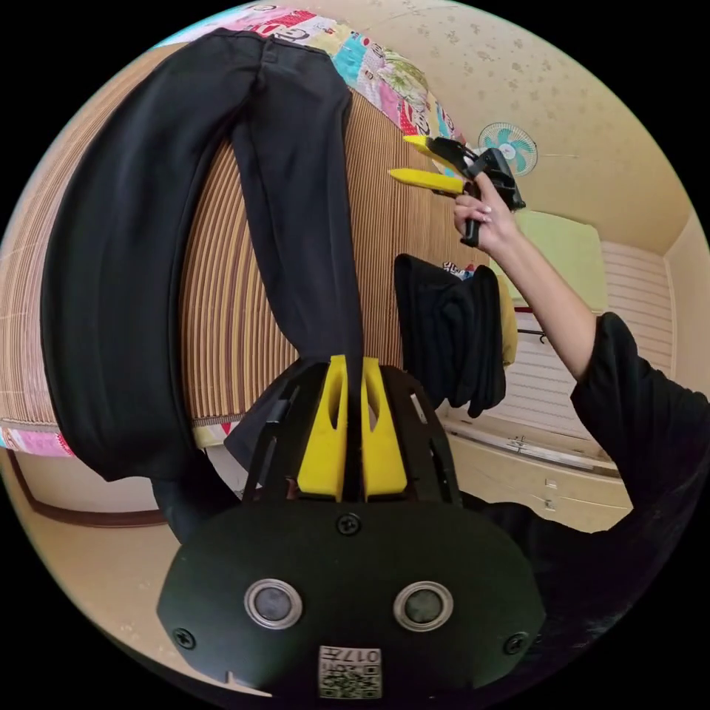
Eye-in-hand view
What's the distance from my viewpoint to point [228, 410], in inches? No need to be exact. Depth: 14 in.
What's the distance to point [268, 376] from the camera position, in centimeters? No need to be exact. The depth is 41 cm.
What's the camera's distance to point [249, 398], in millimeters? Somewhere near 386 mm.
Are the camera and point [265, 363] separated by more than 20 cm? yes
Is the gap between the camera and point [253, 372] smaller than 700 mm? yes
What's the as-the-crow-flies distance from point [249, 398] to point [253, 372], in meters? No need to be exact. 0.05 m or so.
